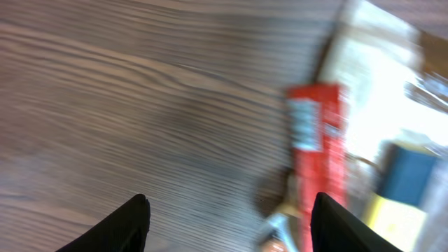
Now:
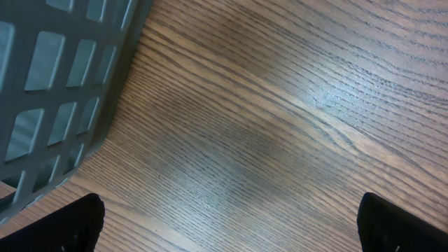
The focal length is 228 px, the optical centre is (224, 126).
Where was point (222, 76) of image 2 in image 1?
[48, 50]
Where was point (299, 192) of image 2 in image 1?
[149, 140]
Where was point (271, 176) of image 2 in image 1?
[121, 131]
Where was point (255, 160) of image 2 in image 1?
[102, 120]
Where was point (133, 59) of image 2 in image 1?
out of view
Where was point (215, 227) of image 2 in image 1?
[95, 194]
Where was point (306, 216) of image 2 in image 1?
[164, 162]
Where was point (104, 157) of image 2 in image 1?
out of view
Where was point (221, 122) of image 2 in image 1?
[63, 93]
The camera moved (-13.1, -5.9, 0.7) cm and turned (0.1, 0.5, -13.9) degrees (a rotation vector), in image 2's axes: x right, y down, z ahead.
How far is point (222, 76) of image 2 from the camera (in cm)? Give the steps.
In image 1: (48, 50)
Lens distortion: small
Corrected for the turn = (48, 50) rotated by (-0.1, -0.5, 13.9) degrees = (69, 9)
Shift in x = 69 - 222 = -153 px
Pixels from centre = 69 - 224 = -155 px
Depth = (focal length * move right - pixels from centre * move ahead) / shift = (228 * (-13.1) - (-155) * 0.7) / (-153) = (-2986.8 - (-108.5)) / (-153) = -2878.3 / (-153) = 18.8 cm
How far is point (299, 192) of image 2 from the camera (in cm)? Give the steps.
In image 1: (149, 140)
Lens distortion: small
Corrected for the turn = (149, 140) rotated by (-0.1, -0.5, 13.9) degrees = (146, 122)
Shift in x = 146 - 299 = -153 px
Pixels from centre = 146 - 224 = -78 px
Depth = (focal length * move right - pixels from centre * move ahead) / shift = (228 * (-13.1) - (-78) * 0.7) / (-153) = (-2986.8 - (-54.6)) / (-153) = -2932.2 / (-153) = 19.2 cm
